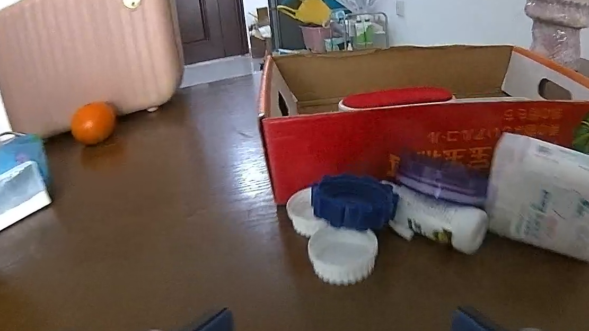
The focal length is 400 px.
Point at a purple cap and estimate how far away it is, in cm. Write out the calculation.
Pixel: (454, 182)
Edge pixels: (398, 168), (486, 190)
Span in the image = √((486 - 398)² + (190 - 168)²) = 91 px
True span ≈ 5.9 cm
Distance = focal length · true span / span in the image = 400 · 5.9 / 91 = 25.9 cm
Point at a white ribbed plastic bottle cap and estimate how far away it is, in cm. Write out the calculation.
Pixel: (342, 257)
Edge pixels: (308, 253), (375, 259)
Span in the image = √((375 - 308)² + (259 - 253)²) = 67 px
True span ≈ 3.9 cm
Distance = focal length · true span / span in the image = 400 · 3.9 / 67 = 23.3 cm
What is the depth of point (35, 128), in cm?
46.4
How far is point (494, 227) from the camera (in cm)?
24.4
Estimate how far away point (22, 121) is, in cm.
44.7
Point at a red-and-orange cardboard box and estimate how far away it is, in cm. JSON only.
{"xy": [504, 87], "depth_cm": 49.7}
